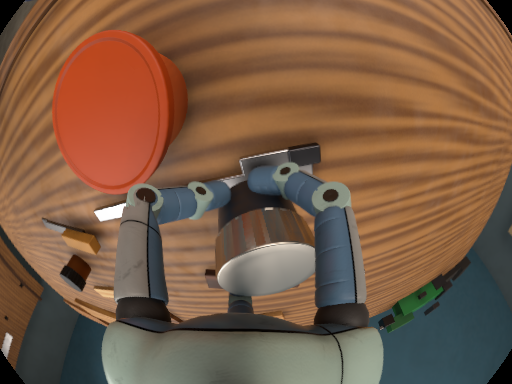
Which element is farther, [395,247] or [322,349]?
[395,247]

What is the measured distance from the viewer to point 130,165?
0.096 metres

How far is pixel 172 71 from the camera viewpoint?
9.4 cm

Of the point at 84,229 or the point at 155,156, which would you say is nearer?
the point at 155,156

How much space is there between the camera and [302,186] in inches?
3.39

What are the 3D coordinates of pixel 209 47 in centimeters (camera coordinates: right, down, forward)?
(-3.6, -11.3, 10.7)

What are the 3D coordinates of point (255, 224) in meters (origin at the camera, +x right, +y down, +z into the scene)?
(0.000, 0.017, 0.092)

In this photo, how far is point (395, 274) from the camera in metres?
0.330

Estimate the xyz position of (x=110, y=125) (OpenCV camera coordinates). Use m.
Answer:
(-0.090, -0.041, 0.081)

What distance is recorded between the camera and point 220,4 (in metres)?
0.085

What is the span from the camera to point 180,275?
26.3 cm

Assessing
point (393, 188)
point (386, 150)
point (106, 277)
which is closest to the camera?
point (386, 150)

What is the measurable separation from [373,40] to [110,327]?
23.7 cm

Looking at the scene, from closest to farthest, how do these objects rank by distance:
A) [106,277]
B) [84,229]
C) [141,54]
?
[141,54] → [84,229] → [106,277]

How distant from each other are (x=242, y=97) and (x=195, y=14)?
0.285 ft

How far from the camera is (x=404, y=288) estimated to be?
0.422 m

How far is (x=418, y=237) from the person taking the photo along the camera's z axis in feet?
0.836

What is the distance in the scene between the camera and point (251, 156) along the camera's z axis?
153mm

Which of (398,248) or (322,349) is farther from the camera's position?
(398,248)

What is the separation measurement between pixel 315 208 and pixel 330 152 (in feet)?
0.352

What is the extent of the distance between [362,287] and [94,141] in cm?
16.1

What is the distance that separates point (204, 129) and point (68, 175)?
21.9 centimetres

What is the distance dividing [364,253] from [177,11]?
391mm
